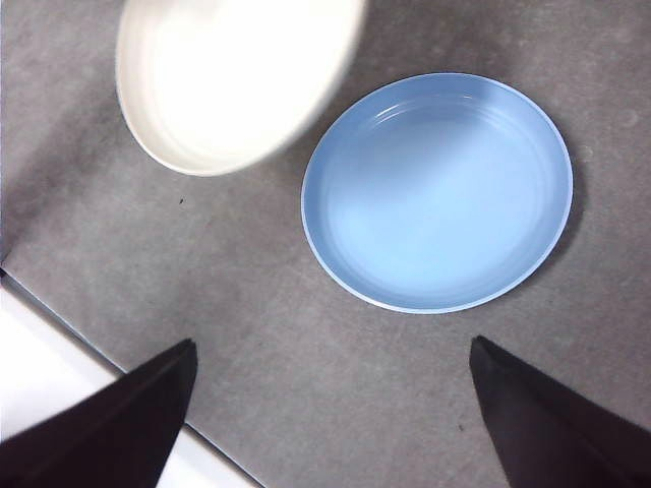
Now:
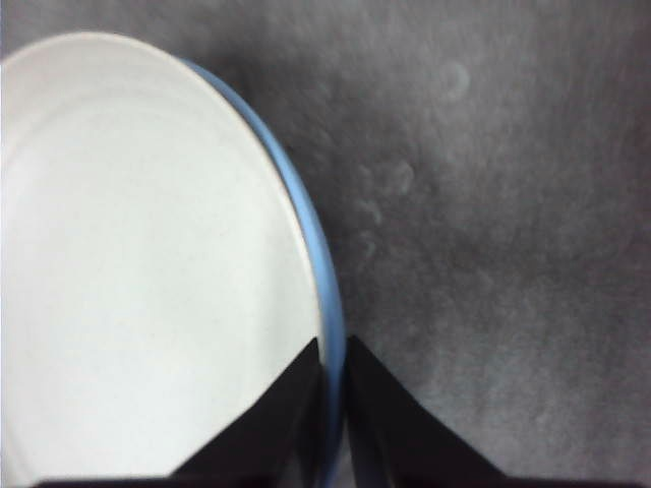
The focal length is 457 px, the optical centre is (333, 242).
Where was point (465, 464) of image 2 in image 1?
on the gripper
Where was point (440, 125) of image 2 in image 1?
[619, 135]
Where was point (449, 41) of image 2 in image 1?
[637, 96]
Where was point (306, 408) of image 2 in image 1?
on the gripper
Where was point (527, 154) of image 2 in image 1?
out of view
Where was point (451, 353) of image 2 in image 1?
[586, 242]
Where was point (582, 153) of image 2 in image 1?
out of view
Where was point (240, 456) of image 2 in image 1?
on the gripper
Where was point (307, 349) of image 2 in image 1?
on the gripper
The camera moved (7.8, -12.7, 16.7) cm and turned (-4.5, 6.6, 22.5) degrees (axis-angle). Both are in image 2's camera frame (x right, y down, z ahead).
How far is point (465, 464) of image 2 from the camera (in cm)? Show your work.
In image 1: it moves with the camera, so can't triangulate
Depth by eye ≈ 6.9 cm
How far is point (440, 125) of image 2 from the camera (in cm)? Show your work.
In image 1: (619, 135)
Lens distortion: small
With the camera's turn undone = (619, 135) rotated by (4.5, -6.6, -22.5) degrees = (493, 15)
Parallax in y = 15 - 125 = -110 px
Pixels from centre = 15 - 242 = -227 px
Depth = (focal length * move down - pixels from centre * move ahead) / parallax = (457 * (-12.7) - (-227) * 16.7) / (-110) = (-5803.9 - (-3790.9)) / (-110) = -2013 / (-110) = 18.3 cm
